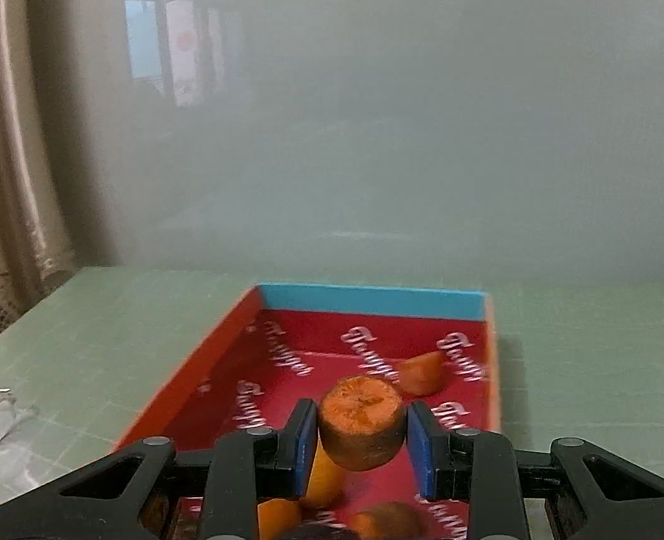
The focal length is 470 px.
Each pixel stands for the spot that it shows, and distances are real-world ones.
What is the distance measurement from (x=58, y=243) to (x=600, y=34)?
690 mm

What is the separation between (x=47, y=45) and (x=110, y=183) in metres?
0.24

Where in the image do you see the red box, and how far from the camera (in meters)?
(213, 360), 0.279 meters

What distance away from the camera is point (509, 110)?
0.40 meters

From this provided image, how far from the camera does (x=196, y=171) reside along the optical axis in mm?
531

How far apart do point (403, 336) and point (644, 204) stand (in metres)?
0.29

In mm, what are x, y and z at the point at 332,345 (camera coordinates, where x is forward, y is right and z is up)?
(339, 0, -54)

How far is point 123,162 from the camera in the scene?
55.8 cm

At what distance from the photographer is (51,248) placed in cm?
56.7

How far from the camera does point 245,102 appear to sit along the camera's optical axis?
0.48 m

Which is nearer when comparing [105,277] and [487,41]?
[487,41]

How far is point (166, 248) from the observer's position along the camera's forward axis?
23.19 inches

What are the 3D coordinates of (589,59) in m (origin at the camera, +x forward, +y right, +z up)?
(0.357, 0.234, 0.200)

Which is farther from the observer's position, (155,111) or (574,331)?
(155,111)

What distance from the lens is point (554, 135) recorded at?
1.299 feet

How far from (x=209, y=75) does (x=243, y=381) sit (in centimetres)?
34.5

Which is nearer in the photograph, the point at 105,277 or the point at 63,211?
the point at 105,277

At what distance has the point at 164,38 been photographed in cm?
47.6

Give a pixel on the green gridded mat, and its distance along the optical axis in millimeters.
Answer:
(645,386), 265 millimeters
